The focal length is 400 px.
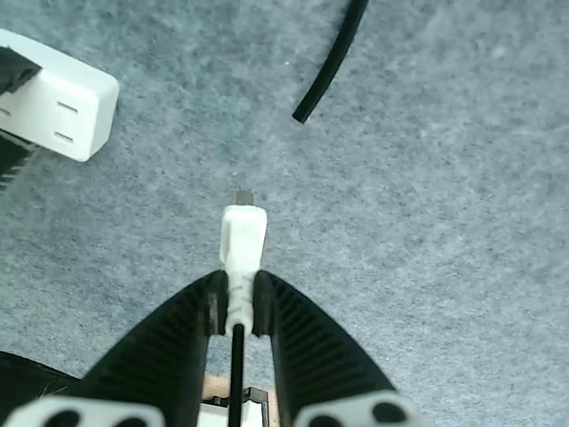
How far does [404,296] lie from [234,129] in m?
0.125

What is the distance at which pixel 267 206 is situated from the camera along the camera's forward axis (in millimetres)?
185

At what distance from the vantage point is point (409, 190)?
0.177m

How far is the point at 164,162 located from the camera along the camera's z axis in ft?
0.574

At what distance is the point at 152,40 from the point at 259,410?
0.244 m

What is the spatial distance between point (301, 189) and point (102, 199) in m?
0.093

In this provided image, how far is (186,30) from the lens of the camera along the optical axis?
14.5 centimetres

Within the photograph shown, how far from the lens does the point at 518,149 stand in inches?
6.44

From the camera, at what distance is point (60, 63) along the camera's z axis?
14.7 cm

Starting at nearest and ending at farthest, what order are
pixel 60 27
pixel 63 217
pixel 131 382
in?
pixel 131 382 < pixel 60 27 < pixel 63 217

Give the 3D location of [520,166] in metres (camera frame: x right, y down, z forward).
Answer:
(0.100, -0.018, 0.168)

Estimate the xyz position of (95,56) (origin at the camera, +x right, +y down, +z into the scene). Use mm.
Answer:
(-69, -58, 153)

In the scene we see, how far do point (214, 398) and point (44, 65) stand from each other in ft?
0.760

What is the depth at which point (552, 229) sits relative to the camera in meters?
0.185

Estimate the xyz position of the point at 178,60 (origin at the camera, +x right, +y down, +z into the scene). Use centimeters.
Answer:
(-3.7, -5.6, 15.1)

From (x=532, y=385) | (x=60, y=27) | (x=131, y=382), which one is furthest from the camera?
(x=532, y=385)

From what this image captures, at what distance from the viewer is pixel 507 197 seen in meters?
0.176

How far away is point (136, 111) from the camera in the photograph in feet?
0.535

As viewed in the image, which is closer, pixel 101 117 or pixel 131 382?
pixel 131 382

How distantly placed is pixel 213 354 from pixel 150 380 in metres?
0.181

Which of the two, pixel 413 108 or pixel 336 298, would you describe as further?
pixel 336 298

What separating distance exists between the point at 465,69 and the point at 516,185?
0.058 metres

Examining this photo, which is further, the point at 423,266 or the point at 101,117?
the point at 423,266
